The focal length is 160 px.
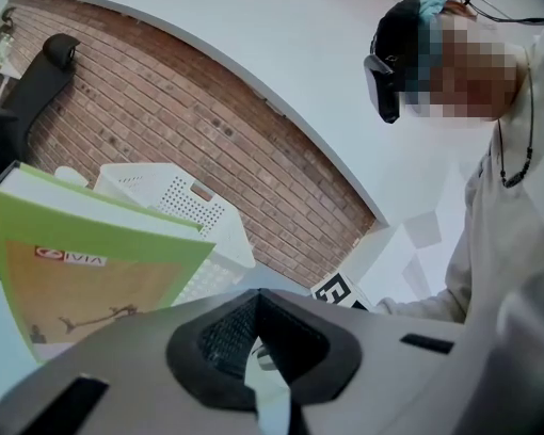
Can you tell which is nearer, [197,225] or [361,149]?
[197,225]

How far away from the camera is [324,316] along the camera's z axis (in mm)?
70

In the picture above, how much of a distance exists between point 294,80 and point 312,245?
34.36 inches

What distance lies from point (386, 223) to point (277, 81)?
1.01 meters

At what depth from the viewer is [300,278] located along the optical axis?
1.03 m

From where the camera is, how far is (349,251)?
108.3 centimetres

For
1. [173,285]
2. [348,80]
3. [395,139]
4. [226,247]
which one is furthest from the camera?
[395,139]

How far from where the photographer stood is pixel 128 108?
1.621 feet

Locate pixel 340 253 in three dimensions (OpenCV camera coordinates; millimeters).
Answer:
(475, 247, 1063)

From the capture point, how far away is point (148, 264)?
104 mm

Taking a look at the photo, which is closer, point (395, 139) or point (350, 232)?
point (395, 139)

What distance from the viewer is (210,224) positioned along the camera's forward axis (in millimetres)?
519

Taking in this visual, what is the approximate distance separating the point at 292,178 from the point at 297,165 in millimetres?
70

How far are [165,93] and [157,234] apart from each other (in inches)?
32.85

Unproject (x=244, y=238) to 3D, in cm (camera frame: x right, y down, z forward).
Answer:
(-5.5, 4.2, 32.0)

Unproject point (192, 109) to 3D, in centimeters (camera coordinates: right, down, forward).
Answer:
(-35.5, -49.6, 59.3)

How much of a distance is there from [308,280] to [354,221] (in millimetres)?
505

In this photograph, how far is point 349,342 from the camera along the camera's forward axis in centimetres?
4.7

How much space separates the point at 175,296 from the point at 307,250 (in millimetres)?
890

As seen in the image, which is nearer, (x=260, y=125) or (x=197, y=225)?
(x=197, y=225)

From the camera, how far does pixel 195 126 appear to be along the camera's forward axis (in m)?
0.62

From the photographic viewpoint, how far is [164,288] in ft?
0.44

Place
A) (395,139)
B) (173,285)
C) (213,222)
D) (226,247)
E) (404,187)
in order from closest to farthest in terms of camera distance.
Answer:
1. (173,285)
2. (226,247)
3. (213,222)
4. (395,139)
5. (404,187)
